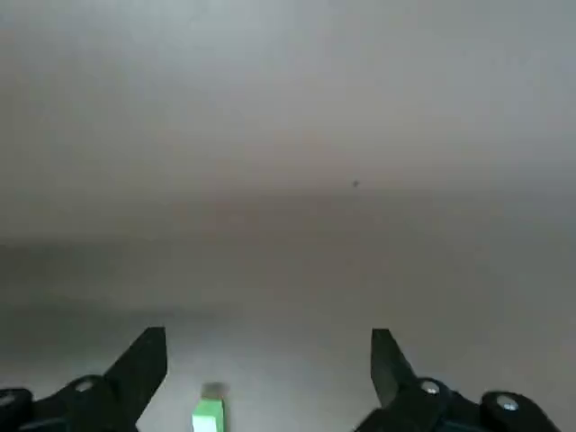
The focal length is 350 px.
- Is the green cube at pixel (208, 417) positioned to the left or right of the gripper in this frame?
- Left, as far as I can tell.
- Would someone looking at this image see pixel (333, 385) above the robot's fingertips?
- No.
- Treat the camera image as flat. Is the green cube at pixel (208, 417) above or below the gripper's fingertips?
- The green cube at pixel (208, 417) appears below the gripper's fingertips in the camera image.
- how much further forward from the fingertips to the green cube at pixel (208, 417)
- 0.120 m ahead.
